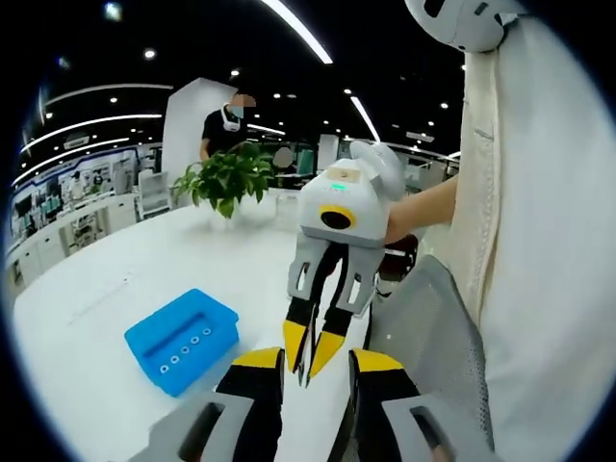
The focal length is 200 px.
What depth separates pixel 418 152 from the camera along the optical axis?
409.3 centimetres

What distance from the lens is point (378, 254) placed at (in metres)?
0.179

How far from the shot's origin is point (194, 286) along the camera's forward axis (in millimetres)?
404

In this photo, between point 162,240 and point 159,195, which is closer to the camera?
point 162,240

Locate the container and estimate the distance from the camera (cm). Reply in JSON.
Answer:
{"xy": [182, 337], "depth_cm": 26.5}

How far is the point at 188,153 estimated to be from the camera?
2240mm

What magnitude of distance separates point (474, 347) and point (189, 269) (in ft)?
1.975

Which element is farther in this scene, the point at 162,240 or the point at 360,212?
the point at 162,240

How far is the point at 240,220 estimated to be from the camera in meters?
0.863

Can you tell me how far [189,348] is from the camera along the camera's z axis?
24.9cm

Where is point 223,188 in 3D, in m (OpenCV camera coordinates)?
(-0.309, -0.206, 0.587)

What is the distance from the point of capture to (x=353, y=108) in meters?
3.441

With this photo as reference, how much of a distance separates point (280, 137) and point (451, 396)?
18.394ft

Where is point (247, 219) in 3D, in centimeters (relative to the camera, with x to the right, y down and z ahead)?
(-32.5, -14.4, 88.6)

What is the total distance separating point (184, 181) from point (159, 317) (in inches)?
23.07

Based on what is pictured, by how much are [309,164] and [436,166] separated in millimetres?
3933

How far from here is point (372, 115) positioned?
139.67 inches

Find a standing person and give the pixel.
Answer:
(231,119)

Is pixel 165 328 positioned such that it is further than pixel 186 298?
No

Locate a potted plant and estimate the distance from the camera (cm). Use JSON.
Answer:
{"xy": [227, 178], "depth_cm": 59.4}
